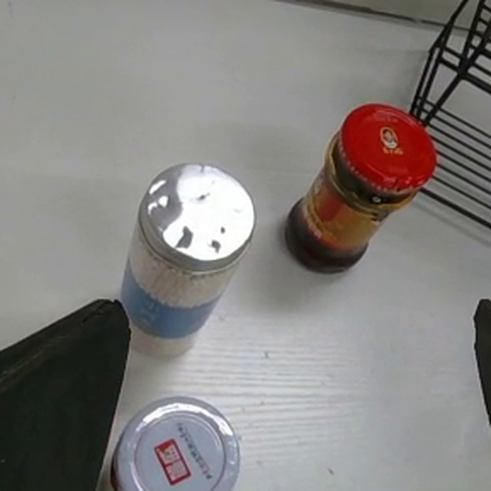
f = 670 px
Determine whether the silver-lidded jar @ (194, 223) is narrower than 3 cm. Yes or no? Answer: No.
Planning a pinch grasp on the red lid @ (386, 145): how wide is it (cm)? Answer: Approximately 6.4 cm.
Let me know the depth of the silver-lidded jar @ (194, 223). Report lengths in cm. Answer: Somewhere near 32.3 cm.
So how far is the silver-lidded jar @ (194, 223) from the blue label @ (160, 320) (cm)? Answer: About 8.4 cm apart.
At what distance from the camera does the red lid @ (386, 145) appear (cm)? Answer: It's about 41.5 cm away.
